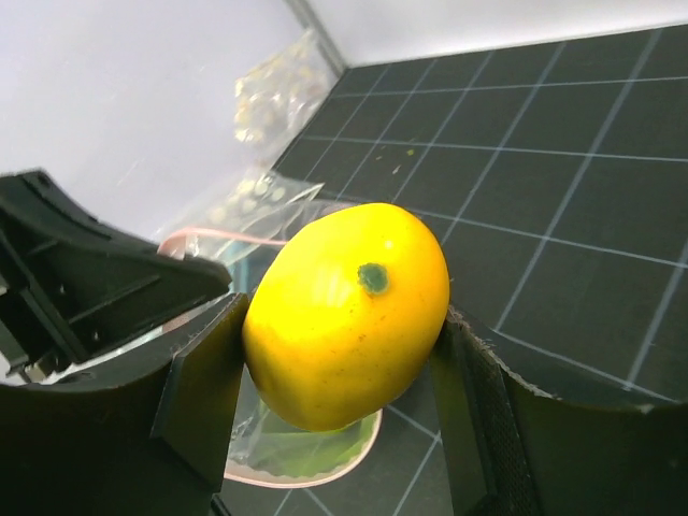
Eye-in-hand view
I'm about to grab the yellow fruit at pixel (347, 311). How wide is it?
1.9 inches.
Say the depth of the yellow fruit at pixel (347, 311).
3.8 inches.
